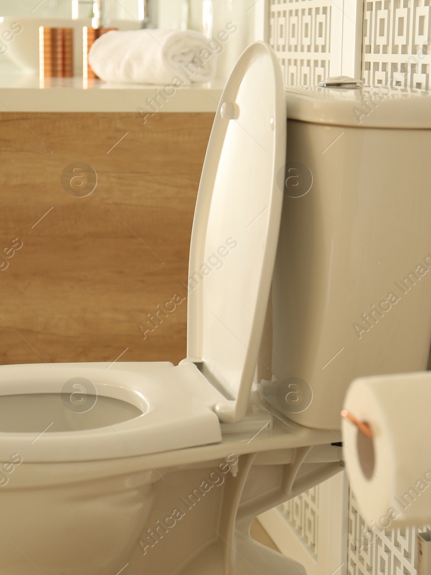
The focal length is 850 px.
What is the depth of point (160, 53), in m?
1.691
